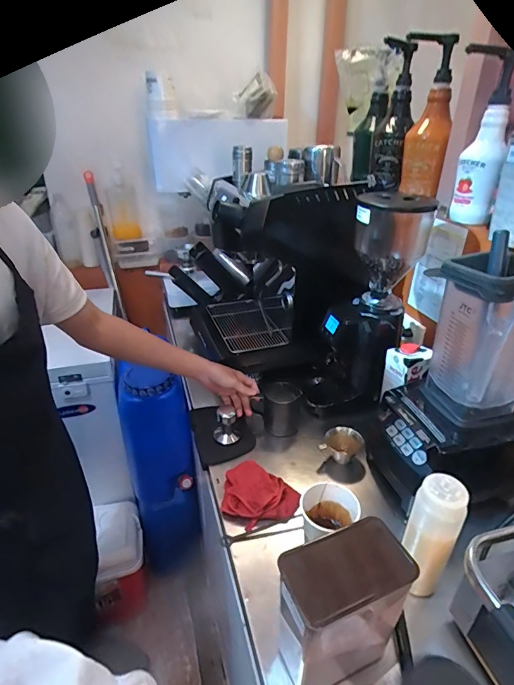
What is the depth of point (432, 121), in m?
0.917
